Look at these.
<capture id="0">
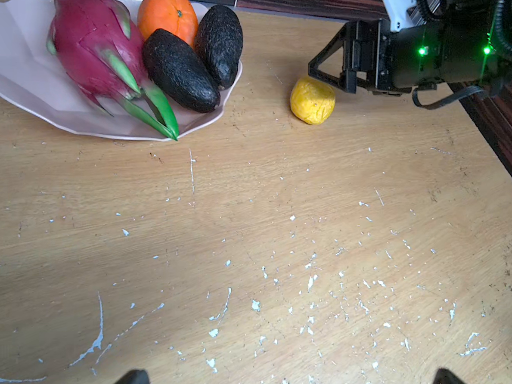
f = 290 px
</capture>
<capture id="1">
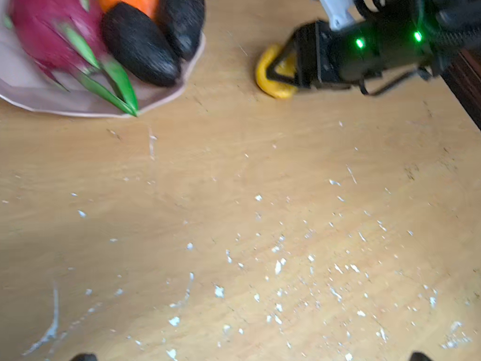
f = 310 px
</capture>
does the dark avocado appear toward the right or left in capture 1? Left.
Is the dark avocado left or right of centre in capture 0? Left.
